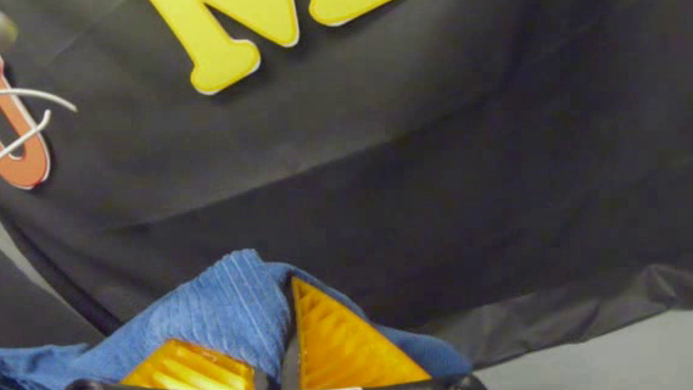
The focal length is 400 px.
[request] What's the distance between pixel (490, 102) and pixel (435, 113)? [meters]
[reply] 0.080 m
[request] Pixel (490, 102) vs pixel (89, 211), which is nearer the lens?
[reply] pixel (490, 102)
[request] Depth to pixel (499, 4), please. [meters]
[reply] 0.406 m
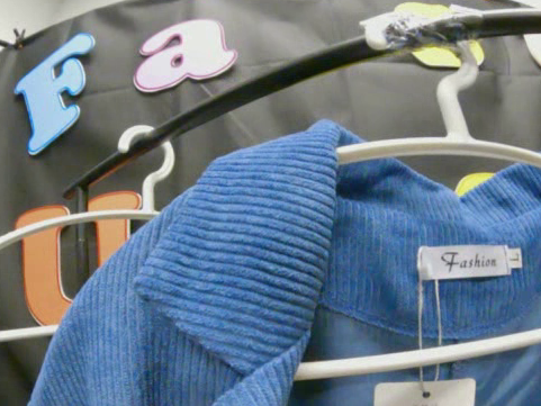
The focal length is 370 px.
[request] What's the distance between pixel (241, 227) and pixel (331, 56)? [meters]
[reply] 0.134 m
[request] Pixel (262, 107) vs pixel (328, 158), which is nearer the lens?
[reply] pixel (328, 158)
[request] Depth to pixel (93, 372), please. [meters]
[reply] 0.101 m
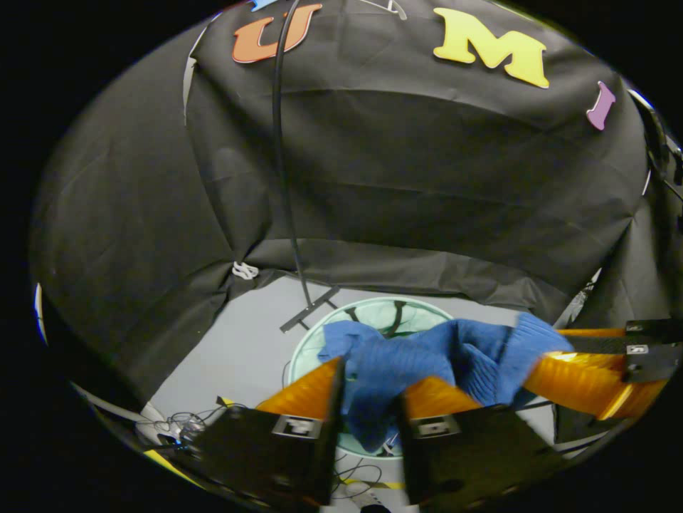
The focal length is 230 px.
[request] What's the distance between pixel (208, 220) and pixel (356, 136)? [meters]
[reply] 0.619 m
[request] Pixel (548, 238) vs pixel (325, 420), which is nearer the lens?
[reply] pixel (325, 420)
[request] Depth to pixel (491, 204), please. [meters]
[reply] 0.543 m
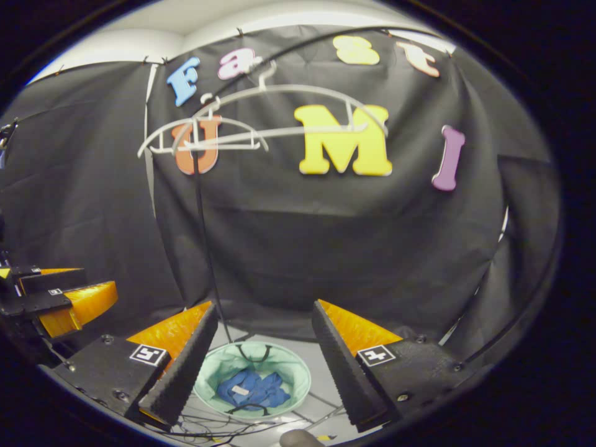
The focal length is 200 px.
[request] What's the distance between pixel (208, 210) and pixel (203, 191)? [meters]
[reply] 0.101 m
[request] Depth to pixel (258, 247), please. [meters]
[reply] 0.845 m
